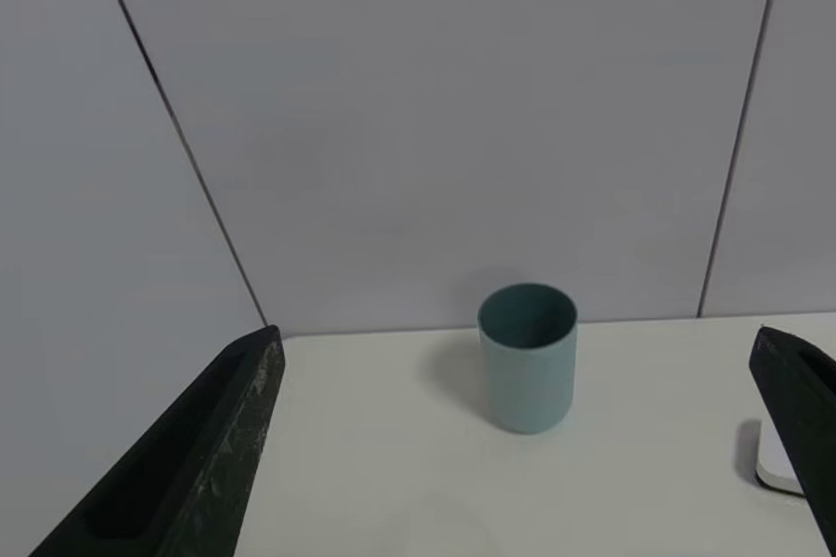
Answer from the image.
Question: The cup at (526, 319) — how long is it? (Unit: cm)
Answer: 11.7 centimeters.

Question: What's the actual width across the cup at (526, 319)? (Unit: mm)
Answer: 64 millimeters.

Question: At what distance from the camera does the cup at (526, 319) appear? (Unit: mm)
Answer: 496 millimeters.

